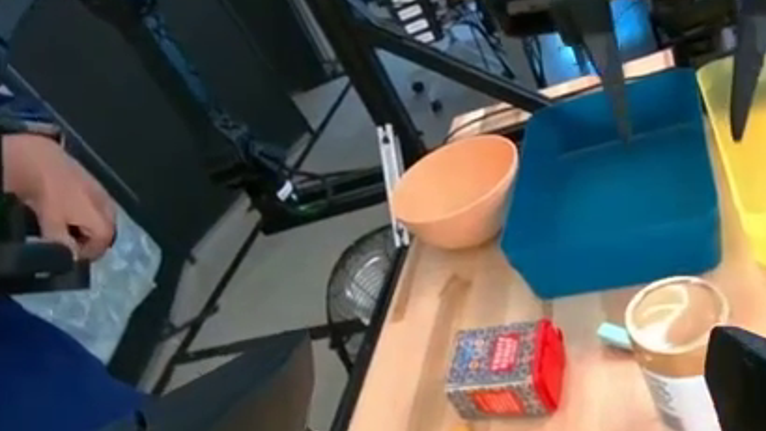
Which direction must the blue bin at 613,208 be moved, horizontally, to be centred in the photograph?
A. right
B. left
B

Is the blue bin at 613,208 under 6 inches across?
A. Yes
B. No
B

